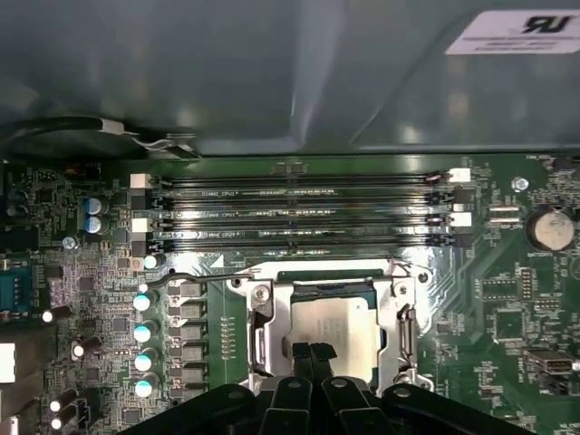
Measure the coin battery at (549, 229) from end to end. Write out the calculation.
True span ≈ 2.2 cm
Edge pixels: (540, 249), (559, 210)
Span in the image = sqrt((559 - 540)^2 + (249 - 210)^2) = 43 px
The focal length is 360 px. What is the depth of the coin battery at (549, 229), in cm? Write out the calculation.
Depth = focal length * true span / span in the image = 360 * 2.2 / 43 = 18.4 cm
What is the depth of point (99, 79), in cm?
9.8
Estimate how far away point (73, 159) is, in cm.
17.5
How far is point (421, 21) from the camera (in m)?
0.068
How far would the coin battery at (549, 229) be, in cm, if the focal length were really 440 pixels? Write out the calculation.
Depth = focal length * true span / span in the image = 440 * 2.2 / 43 = 22.5 cm
